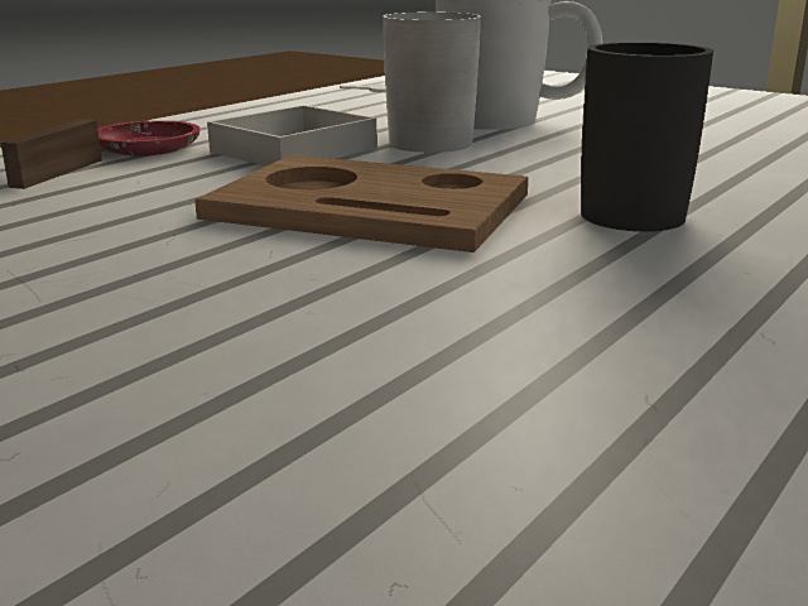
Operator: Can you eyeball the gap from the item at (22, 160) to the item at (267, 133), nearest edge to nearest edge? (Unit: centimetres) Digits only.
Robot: 6.4
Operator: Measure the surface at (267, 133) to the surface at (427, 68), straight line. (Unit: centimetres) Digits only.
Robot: 11.8
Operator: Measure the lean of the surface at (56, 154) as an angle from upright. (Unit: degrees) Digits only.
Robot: 0
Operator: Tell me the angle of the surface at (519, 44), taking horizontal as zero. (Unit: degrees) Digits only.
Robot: 88
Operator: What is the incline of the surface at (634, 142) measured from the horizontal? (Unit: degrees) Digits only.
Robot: 88
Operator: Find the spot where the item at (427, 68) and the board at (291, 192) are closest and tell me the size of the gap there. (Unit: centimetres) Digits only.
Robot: 7.1
